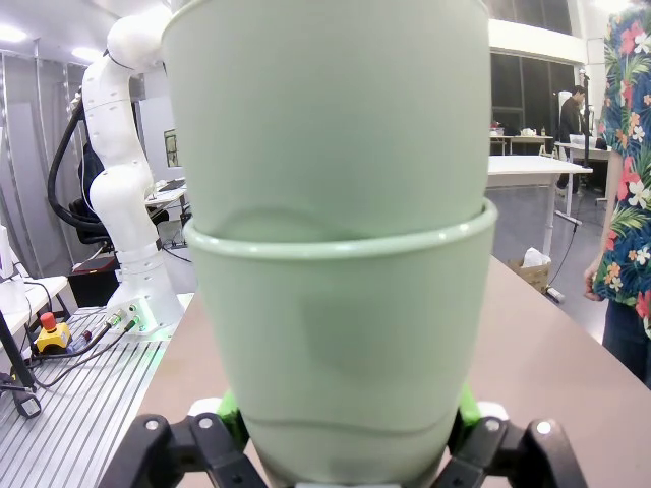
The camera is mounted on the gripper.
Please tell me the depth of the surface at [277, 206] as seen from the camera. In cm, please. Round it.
approximately 6 cm
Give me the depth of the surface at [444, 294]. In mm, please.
approximately 66 mm
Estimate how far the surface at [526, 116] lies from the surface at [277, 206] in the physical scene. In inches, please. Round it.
approximately 297 in
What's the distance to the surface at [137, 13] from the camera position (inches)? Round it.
approximately 106 in
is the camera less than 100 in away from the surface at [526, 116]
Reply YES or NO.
NO
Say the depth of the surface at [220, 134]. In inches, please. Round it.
approximately 2 in
